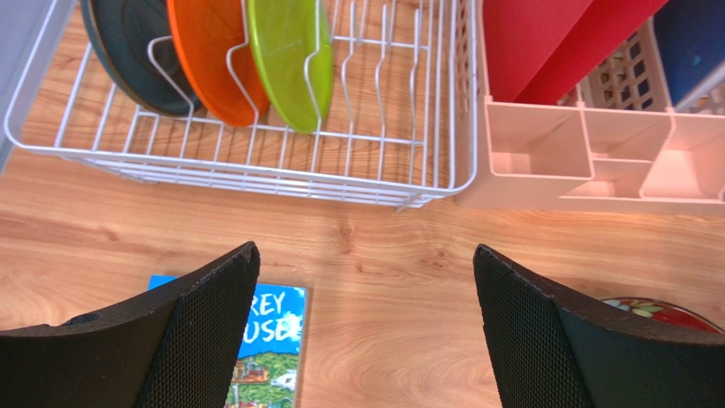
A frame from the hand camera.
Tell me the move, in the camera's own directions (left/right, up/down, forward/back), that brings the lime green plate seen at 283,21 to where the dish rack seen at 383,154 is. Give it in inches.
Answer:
Right by 3.1 inches / down by 3.4 inches / forward by 3.8 inches
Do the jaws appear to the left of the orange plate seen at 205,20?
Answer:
No
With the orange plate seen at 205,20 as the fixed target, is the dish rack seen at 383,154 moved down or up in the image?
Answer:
Up
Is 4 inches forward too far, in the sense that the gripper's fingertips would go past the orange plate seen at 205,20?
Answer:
No
